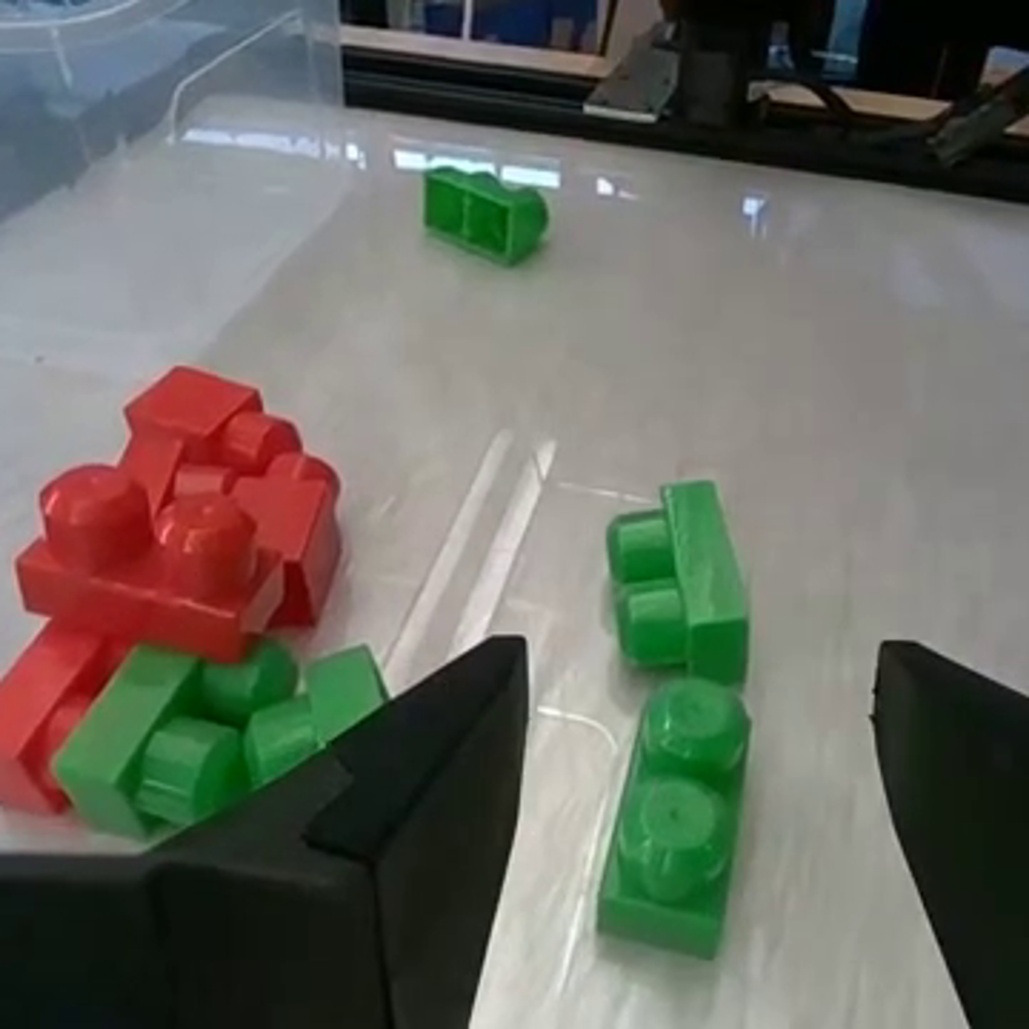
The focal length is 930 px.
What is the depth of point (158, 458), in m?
0.325
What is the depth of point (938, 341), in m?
0.465
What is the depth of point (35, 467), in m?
0.366
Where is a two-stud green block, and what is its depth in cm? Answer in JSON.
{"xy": [490, 215], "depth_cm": 48.5}
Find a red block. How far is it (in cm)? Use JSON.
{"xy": [7, 741], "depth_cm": 24.2}
